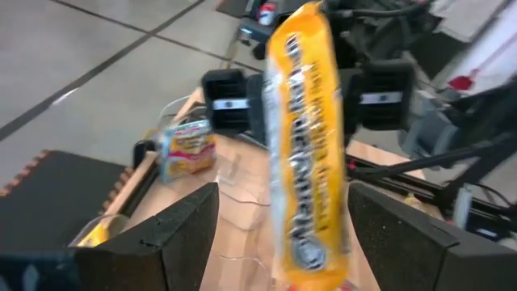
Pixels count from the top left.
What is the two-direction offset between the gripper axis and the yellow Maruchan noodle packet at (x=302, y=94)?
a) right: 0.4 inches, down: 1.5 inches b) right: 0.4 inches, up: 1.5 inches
b
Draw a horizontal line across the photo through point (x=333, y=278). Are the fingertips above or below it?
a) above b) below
a
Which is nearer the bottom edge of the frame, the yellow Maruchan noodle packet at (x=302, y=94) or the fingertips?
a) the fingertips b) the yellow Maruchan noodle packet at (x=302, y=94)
a
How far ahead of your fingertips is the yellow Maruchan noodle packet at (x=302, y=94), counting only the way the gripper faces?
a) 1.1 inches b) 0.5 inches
a
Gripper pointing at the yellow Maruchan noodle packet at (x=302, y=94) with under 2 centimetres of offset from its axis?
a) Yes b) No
b
